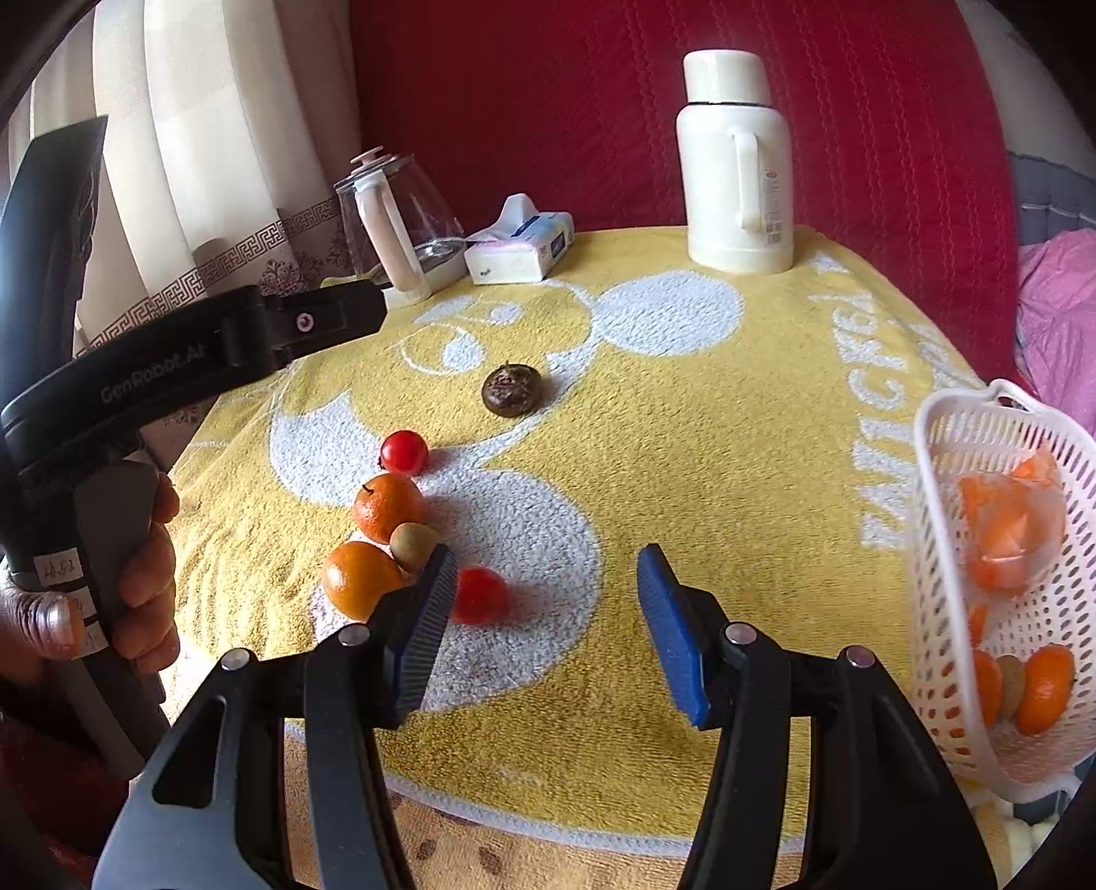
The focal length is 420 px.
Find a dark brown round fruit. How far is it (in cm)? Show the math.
Position in the image: (512, 391)
Endpoints: (481, 390), (542, 390)
Size in pixels = 542 - 481 = 61 px
True size ≈ 4.0 cm
Depth = focal length * true size / size in pixels = 420 * 4.0 / 61 = 27.5 cm
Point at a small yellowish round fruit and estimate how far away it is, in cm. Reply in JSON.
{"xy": [412, 542], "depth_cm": 19.0}
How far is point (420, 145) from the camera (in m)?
0.86
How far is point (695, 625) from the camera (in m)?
0.08
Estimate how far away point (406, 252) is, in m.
0.42
